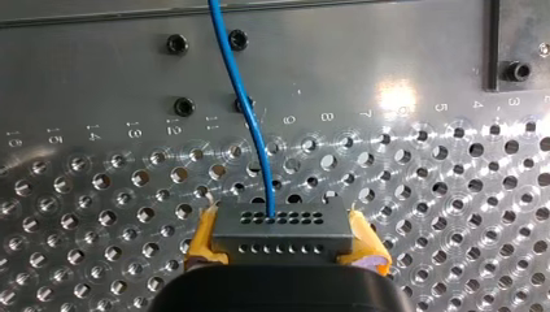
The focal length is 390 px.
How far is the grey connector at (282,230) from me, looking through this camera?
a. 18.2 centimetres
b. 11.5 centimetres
b. 11.5 centimetres
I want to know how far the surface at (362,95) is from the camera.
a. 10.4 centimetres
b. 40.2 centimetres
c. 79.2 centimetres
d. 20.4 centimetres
d. 20.4 centimetres
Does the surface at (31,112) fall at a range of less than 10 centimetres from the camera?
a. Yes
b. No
b. No
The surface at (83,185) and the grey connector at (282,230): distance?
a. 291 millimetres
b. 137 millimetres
b. 137 millimetres
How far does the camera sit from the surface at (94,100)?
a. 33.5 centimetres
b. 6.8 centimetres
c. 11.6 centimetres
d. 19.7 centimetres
d. 19.7 centimetres
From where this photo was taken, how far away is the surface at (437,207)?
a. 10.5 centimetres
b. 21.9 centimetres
b. 21.9 centimetres
